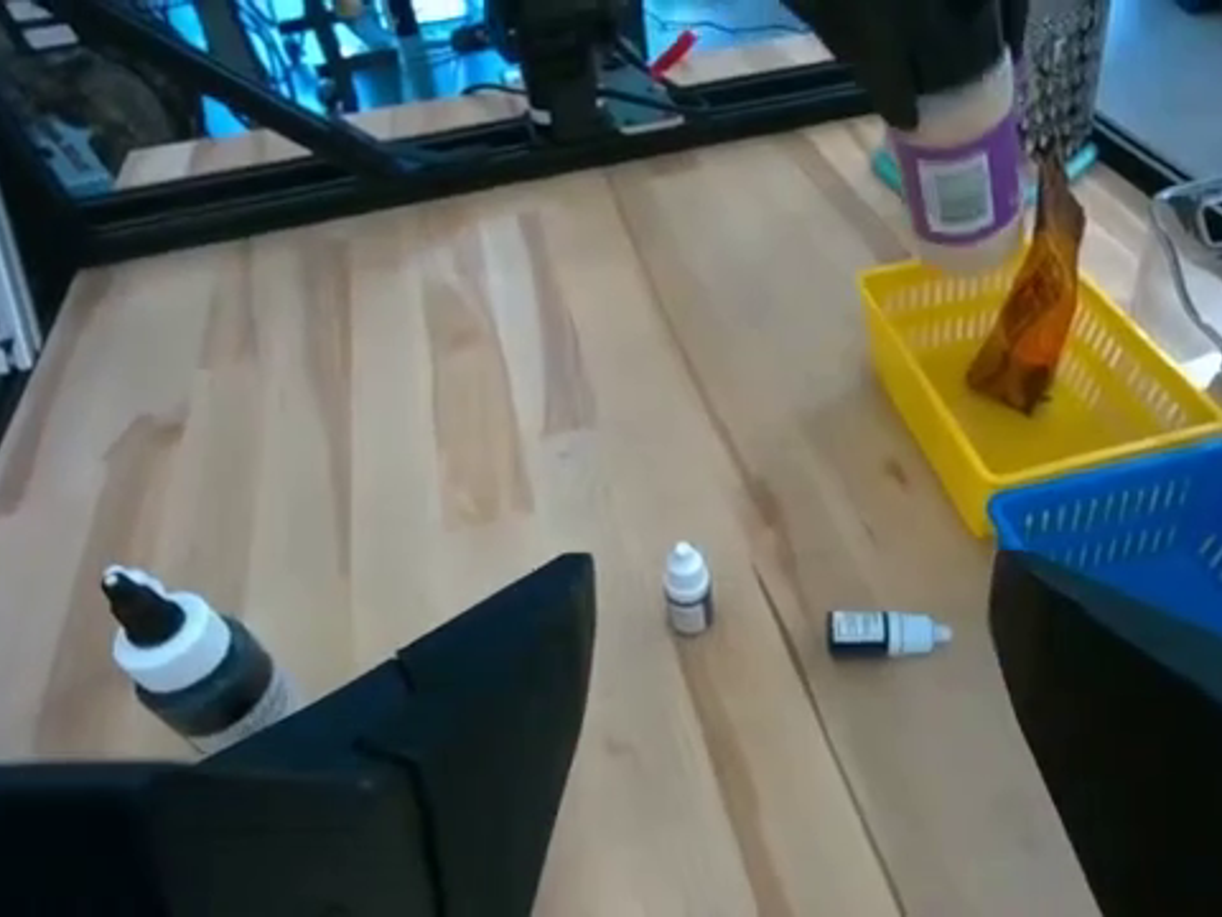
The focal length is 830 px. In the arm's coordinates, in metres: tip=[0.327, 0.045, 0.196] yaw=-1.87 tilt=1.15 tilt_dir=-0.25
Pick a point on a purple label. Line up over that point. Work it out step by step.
Purple label: at (961, 179)
Where the gripper would land: below the picture
Gap right in the picture ≈ 0.068 m
Gap up in the picture ≈ 0.234 m
Picture right, in the arm's axes = (cos(yaw), sin(yaw)) = (cos(-1.87), sin(-1.87)) = (-0.295, -0.956)
Picture up, in the arm's axes = (-sin(yaw), cos(yaw)) = (0.956, -0.295)
Move = gap right × picture right + gap up × picture up = 0.068 × (-0.295, -0.956) + 0.234 × (0.956, -0.295) = (0.204, -0.134) m
Goal = tip + move = (0.327, 0.045) + (0.204, -0.134) = (0.531, -0.089) m
Distance to move = √(0.204² + (-0.134)²) = 0.244 m
Lined up to begin with (within 0.02 m)? 0.244 ≥ 0.02, so no
